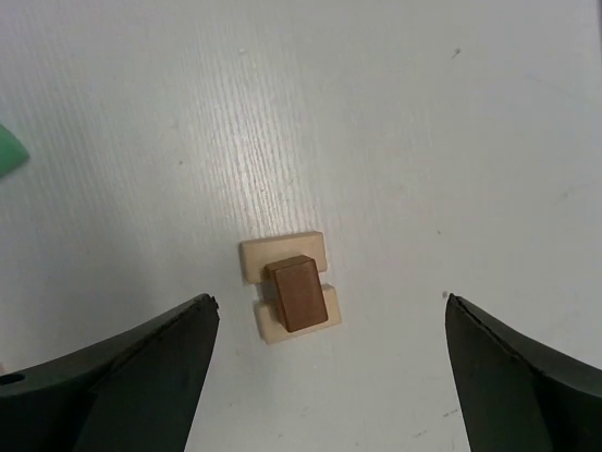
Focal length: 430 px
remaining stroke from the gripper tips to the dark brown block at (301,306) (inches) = 2.9
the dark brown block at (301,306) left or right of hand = left
